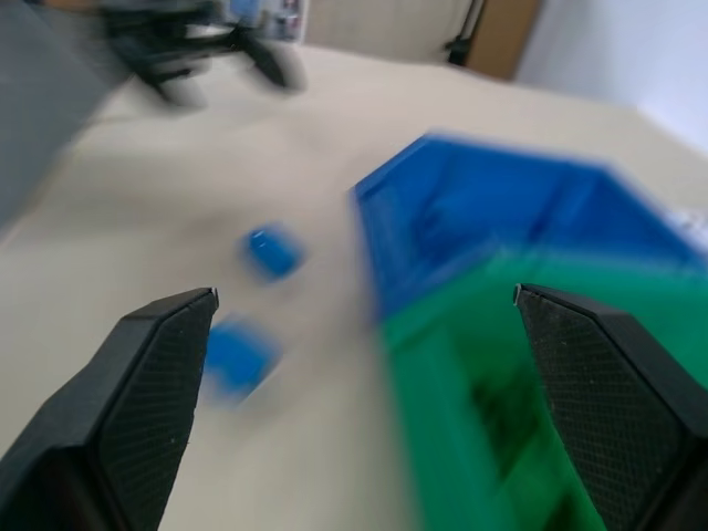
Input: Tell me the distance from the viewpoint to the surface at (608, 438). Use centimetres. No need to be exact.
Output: About 7 cm from the camera.
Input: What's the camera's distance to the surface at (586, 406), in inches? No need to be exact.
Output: Approximately 3 in.
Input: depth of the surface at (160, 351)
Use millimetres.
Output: Close to 71 mm.
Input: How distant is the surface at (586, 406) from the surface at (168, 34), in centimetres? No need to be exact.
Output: Straight line: 30 cm.
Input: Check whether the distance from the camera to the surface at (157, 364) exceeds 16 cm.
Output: no
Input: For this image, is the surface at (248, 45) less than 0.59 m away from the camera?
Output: yes
